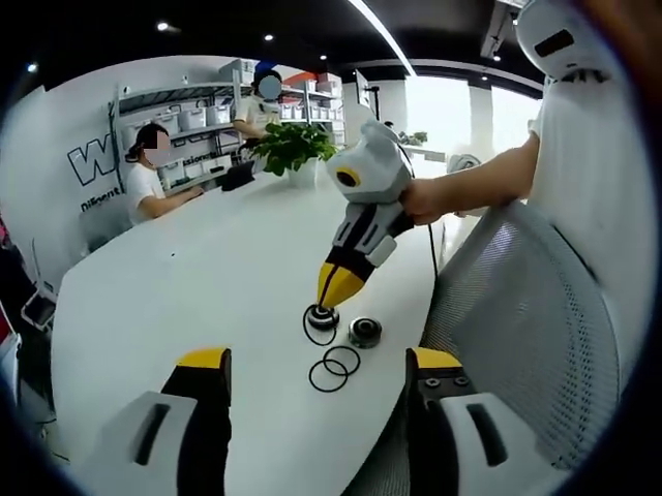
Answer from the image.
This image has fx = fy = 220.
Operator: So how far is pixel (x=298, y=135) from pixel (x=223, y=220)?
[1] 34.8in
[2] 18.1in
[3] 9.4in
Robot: 2
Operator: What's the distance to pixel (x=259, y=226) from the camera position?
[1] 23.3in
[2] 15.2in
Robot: 1
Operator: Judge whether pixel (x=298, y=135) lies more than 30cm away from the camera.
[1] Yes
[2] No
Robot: 1
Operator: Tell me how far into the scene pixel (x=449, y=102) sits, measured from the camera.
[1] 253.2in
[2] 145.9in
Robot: 2
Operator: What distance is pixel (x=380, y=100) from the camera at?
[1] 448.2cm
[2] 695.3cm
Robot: 1
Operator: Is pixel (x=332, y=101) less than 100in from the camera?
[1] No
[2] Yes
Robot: 1
